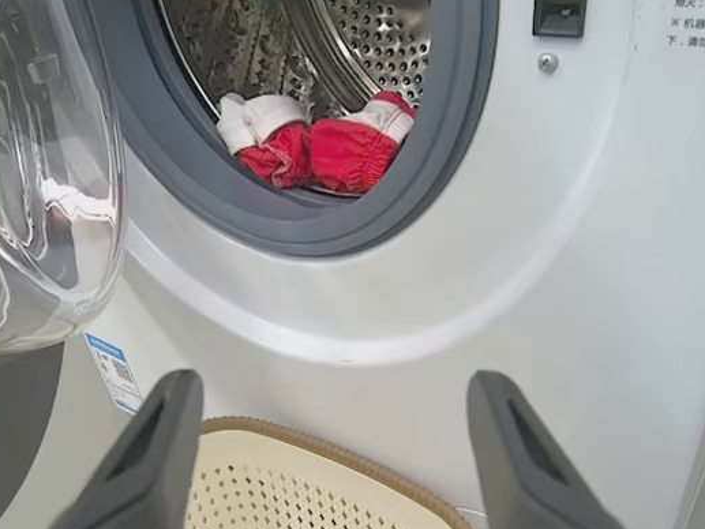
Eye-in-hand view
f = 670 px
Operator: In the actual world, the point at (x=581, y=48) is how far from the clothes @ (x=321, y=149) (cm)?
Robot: I'd say 23.9 cm.
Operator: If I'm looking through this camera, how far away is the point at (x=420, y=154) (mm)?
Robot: It's roughly 388 mm from the lens.
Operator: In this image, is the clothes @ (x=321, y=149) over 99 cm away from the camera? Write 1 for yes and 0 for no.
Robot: 0
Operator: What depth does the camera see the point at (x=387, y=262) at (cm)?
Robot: Somewhere near 44.5 cm.
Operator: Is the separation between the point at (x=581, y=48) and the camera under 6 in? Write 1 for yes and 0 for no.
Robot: 0
